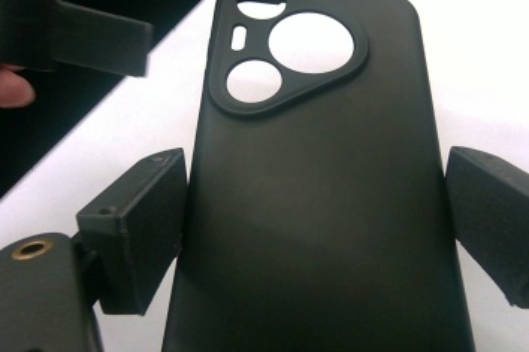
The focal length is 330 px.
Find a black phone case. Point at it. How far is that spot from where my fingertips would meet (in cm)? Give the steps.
Where the fingertips would meet: at (318, 191), depth ≈ 11.2 cm
Black phone case: at (317, 270), depth ≈ 7.8 cm
Ahead = object depth - fingertip depth = 7.8 - 11.2 = -3.4 cm
Right of the fingertips ≈ -0.3 cm
Down from the fingertips ≈ 1.7 cm
Total distance = sqrt(ahead^2 + right^2 + down^2) = sqrt((-3.4)^2 + (-0.3)^2 + 1.7^2) = 3.8 cm
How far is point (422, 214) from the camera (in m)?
0.085
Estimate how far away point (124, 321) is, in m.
0.211
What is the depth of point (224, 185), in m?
0.086
